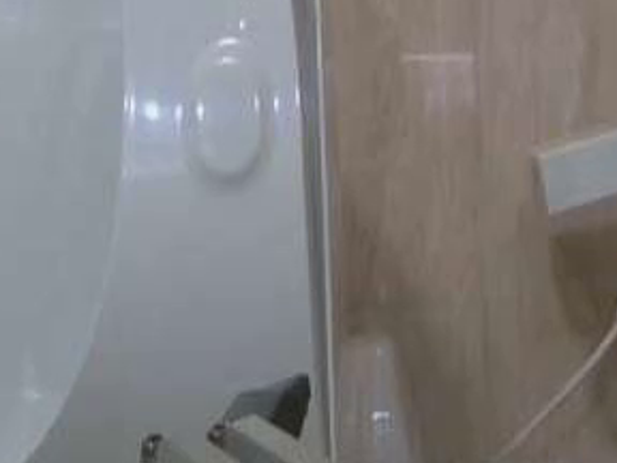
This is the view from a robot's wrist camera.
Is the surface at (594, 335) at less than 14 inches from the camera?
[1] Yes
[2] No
[2]
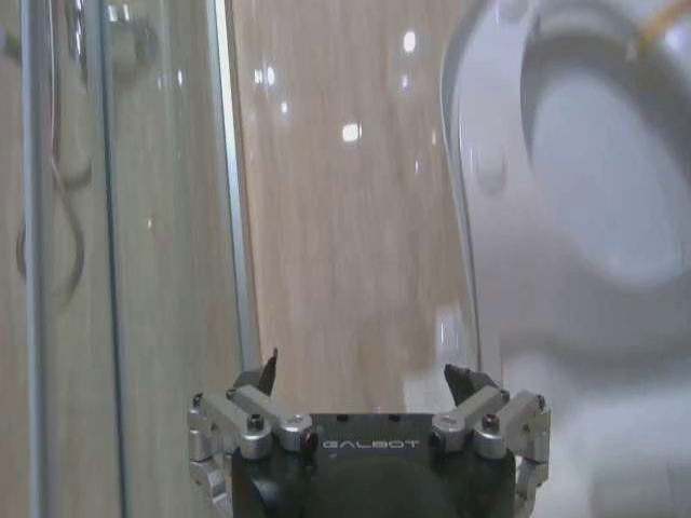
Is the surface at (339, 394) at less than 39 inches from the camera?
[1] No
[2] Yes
[2]
